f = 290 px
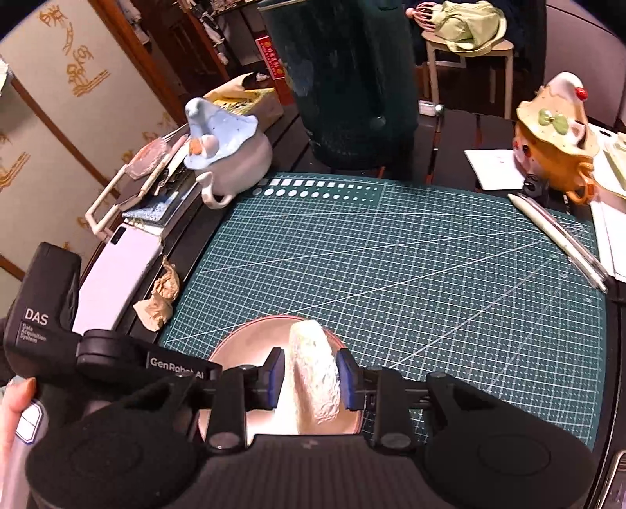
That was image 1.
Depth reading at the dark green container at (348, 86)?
It's about 24.3cm away.
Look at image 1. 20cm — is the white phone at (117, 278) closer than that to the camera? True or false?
false
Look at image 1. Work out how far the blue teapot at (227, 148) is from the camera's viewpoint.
It's roughly 30.5cm from the lens.
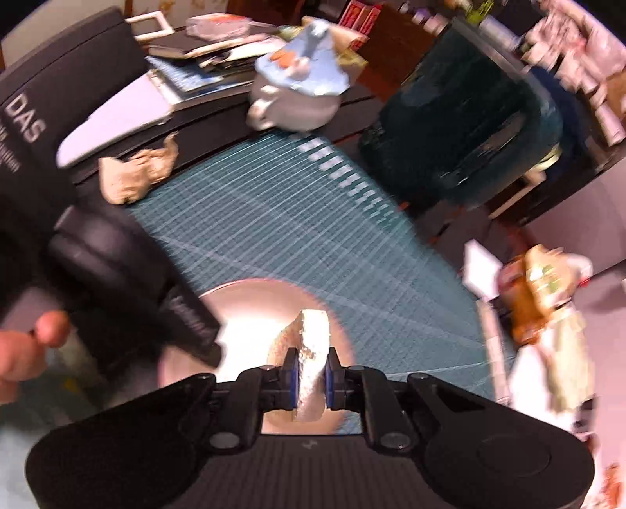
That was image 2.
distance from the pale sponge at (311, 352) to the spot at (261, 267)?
Looks like 14.5cm.
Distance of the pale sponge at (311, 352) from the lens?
Somewhere near 12.2cm.
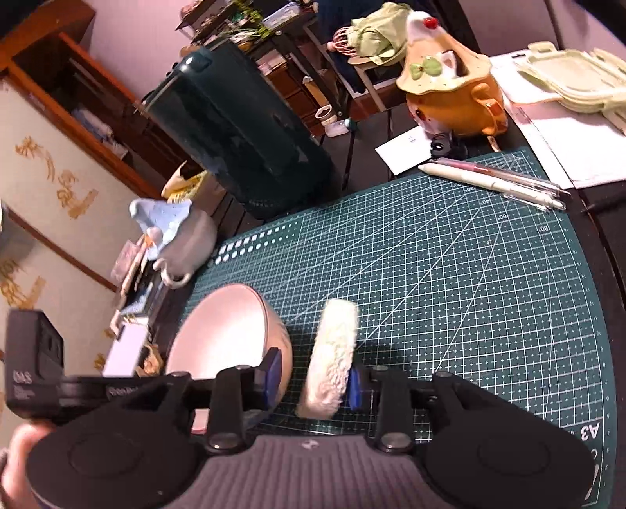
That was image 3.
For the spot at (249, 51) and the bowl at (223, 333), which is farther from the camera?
The spot at (249, 51) sits farther back.
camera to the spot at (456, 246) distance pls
Somewhere near 20.2cm.
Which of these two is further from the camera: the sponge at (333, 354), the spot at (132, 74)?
The spot at (132, 74) is further.
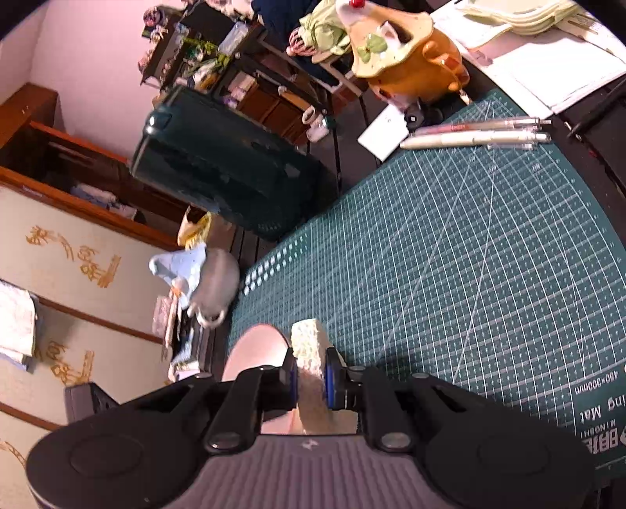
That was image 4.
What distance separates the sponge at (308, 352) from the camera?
Looks like 12.1cm.
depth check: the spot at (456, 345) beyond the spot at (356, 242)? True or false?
false
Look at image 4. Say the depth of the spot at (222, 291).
The camera is 42.2cm from the spot at (222, 291).
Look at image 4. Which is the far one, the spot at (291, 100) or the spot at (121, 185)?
That would be the spot at (121, 185).
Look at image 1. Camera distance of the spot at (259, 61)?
Maybe 177.8cm.
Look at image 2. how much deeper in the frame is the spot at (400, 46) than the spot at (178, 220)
Around 106.2cm deeper.
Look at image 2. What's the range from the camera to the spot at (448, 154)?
Maybe 27.2cm.
